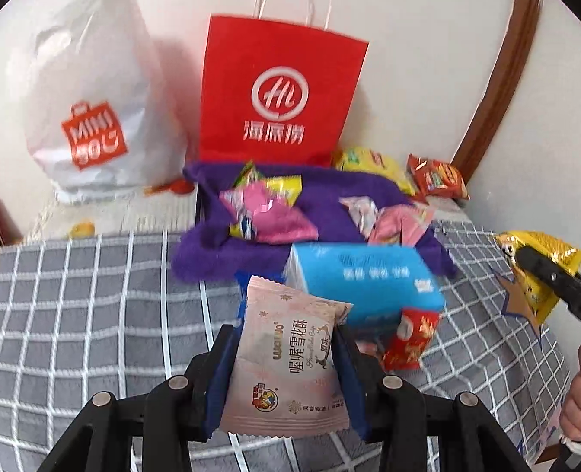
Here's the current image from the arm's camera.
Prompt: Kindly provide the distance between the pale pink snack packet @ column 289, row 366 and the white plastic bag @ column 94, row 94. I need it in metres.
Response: 0.360 metres.

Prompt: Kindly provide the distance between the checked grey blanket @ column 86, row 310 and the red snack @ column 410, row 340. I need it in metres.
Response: 0.322 metres.

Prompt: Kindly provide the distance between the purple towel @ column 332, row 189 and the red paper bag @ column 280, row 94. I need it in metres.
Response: 0.185 metres.

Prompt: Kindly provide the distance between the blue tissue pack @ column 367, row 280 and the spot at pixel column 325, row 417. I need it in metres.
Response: 0.164 metres.

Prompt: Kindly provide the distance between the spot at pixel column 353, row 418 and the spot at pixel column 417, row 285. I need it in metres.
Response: 0.209 metres.

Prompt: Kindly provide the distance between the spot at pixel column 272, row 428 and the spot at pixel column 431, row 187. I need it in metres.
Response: 0.623 metres.

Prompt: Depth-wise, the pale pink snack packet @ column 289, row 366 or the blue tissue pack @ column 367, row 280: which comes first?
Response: The pale pink snack packet.

